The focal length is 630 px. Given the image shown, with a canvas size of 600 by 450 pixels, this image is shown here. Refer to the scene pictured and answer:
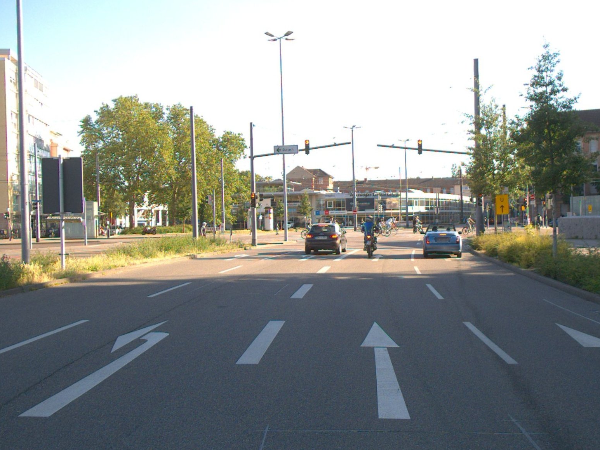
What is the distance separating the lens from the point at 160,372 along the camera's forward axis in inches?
262

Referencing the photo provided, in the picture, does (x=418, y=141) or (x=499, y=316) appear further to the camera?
(x=418, y=141)

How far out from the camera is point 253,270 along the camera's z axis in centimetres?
1958

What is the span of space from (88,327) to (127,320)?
713 millimetres

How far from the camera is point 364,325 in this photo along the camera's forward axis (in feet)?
31.0

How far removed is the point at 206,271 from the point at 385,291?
23.8 feet

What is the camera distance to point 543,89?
18534mm

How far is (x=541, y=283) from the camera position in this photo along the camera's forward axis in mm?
15429

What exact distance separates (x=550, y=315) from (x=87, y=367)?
7.33 metres

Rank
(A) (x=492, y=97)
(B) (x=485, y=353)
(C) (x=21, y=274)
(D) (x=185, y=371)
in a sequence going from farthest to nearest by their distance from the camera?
(A) (x=492, y=97) → (C) (x=21, y=274) → (B) (x=485, y=353) → (D) (x=185, y=371)

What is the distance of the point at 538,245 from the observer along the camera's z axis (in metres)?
21.8

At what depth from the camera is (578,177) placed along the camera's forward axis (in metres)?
17.5

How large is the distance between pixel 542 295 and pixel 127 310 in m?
8.50

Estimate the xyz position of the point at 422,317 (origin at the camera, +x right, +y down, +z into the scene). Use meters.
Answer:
(2.01, 1.45, 10.23)

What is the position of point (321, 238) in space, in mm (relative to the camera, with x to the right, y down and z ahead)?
(1001, 601, 29267)

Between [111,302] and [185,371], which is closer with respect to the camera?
[185,371]

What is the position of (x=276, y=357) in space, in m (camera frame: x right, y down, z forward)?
(-0.27, 1.46, 7.25)

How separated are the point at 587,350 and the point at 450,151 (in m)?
31.5

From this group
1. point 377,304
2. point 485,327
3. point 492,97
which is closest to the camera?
point 485,327

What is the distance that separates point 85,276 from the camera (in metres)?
16.9

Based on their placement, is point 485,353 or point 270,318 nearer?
point 485,353

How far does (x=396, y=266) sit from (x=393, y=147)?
59.0 ft

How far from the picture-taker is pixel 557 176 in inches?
701
